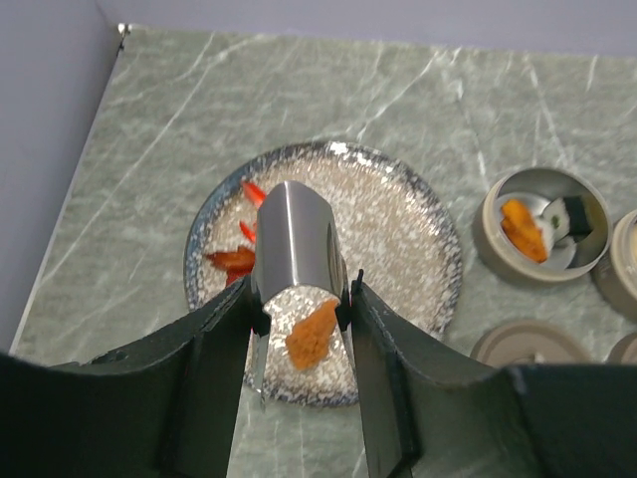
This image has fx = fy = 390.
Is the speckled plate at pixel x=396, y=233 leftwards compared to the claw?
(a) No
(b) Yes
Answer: (a) No
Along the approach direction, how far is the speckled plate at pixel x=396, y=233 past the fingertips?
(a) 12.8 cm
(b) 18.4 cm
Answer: (b) 18.4 cm
